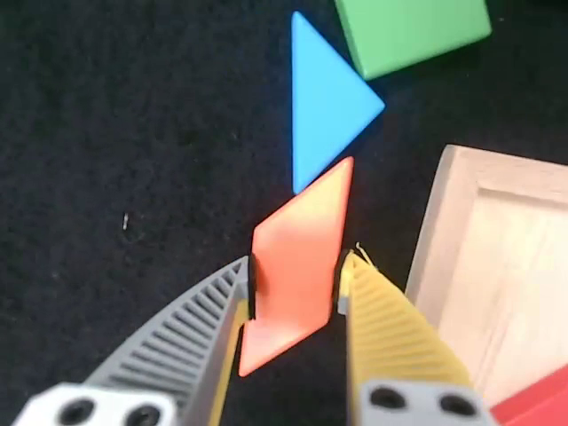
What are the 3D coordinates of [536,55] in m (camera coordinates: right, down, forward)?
(0.070, -0.041, 0.108)

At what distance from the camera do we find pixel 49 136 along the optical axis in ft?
0.363

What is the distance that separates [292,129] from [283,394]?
8.3cm

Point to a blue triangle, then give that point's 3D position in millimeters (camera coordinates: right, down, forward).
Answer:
[326, 101], at (13, -27, 104)

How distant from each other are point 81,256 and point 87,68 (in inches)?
2.06

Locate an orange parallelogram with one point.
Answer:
(302, 223)

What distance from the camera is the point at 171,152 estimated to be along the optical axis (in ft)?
0.367

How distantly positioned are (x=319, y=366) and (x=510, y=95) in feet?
0.316

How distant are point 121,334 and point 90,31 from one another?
0.086 m

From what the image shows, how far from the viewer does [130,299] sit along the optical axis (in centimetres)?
12.2

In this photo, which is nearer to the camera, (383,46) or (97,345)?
(383,46)

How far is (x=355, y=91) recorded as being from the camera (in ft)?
0.340

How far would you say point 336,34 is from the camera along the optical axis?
0.106 meters

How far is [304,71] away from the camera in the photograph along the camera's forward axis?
10.2cm

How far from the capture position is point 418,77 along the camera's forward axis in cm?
10.9

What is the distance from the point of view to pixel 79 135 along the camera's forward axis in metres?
0.111

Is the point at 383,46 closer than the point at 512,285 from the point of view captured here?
Yes

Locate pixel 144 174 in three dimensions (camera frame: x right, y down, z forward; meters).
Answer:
(-0.036, -0.009, 0.113)
